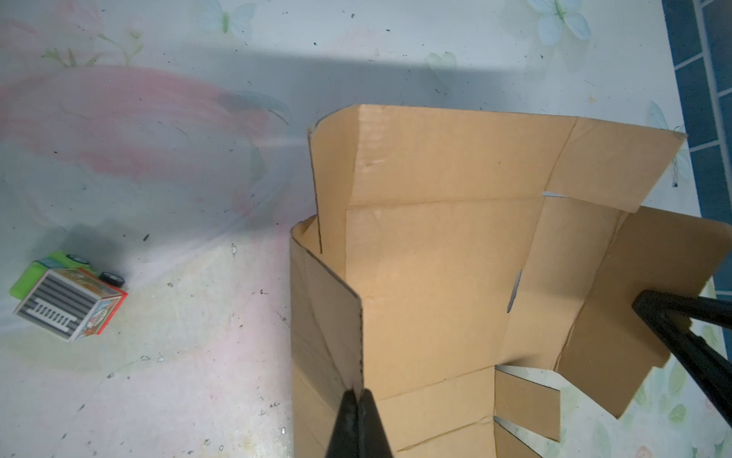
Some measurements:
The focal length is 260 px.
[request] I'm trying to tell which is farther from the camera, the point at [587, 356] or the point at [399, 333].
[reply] point at [587, 356]
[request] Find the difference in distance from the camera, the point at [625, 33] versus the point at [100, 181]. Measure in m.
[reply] 0.206
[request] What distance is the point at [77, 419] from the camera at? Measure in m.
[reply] 0.150
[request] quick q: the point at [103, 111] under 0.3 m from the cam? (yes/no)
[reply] Yes.
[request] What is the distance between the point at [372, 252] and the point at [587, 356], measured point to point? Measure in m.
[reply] 0.213
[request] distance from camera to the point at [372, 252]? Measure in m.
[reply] 0.166
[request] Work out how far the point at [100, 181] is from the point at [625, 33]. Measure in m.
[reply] 0.596
